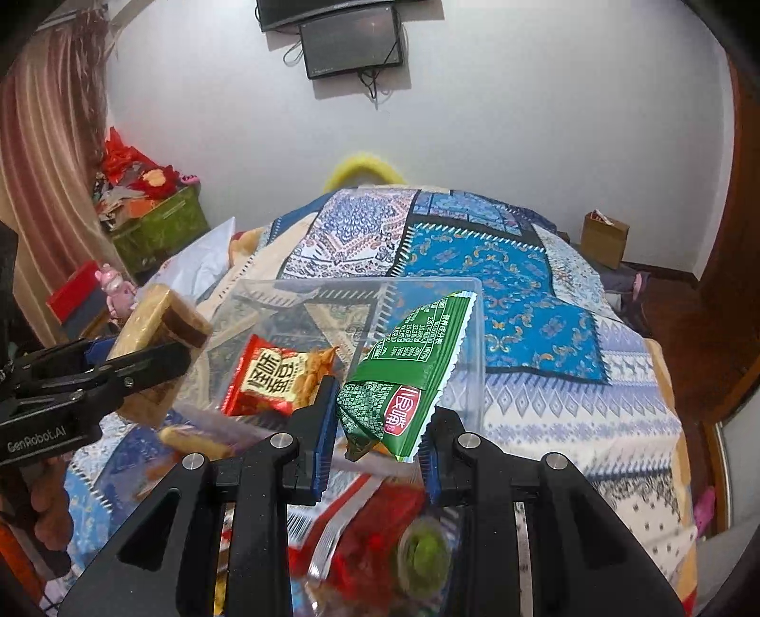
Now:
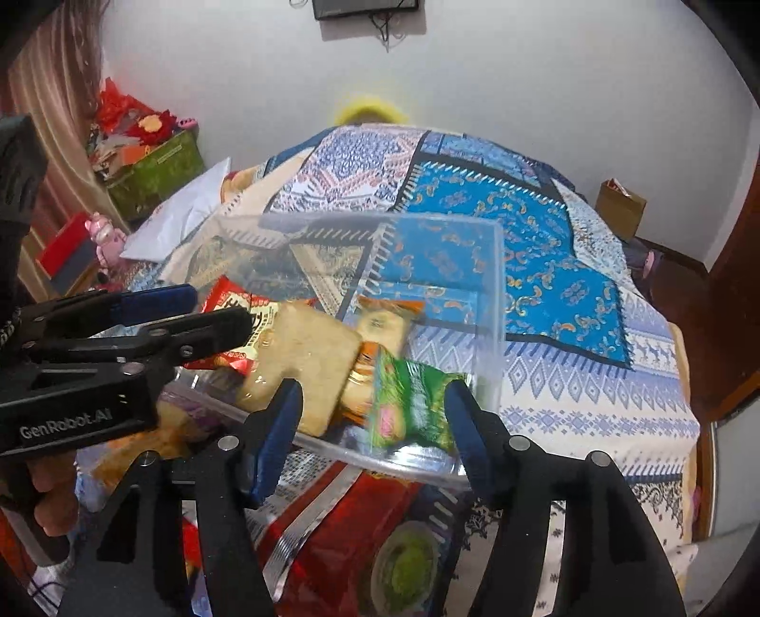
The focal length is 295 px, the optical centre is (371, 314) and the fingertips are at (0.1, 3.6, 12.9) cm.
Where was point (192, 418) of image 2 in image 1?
[232, 449]
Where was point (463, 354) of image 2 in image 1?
[458, 387]
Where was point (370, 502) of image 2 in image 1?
[391, 503]
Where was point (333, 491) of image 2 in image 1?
[362, 494]
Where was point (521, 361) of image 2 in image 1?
[506, 389]
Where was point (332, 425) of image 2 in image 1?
[350, 447]
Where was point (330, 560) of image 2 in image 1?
[364, 544]
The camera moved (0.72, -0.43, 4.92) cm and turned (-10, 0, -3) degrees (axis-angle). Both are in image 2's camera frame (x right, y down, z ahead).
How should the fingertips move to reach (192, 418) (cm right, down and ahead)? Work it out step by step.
Match in image 1: (232, 449)
Lens distortion: too large to triangulate
Depth by eye ≈ 17.0 cm
Right of the camera ≈ -12.6 cm
Down from the camera ≈ 7.3 cm
Offset = (right, down, depth) - fingertips = (-12.6, 7.3, 17.0) - (0.1, 3.6, 12.9) = (-12.7, 3.7, 4.1) cm
Is that point where the fingertips would close? no
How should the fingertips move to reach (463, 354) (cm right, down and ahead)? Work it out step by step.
Match in image 1: (458, 387)
Lens distortion: too large to triangulate
Depth by eye ≈ 20.8 cm
Right of the camera ≈ 6.8 cm
Down from the camera ≈ 2.9 cm
Offset = (right, down, depth) - fingertips = (6.8, 2.9, 20.8) - (0.1, 3.6, 12.9) = (6.7, -0.7, 7.9) cm
Is that point where the fingertips would close? no
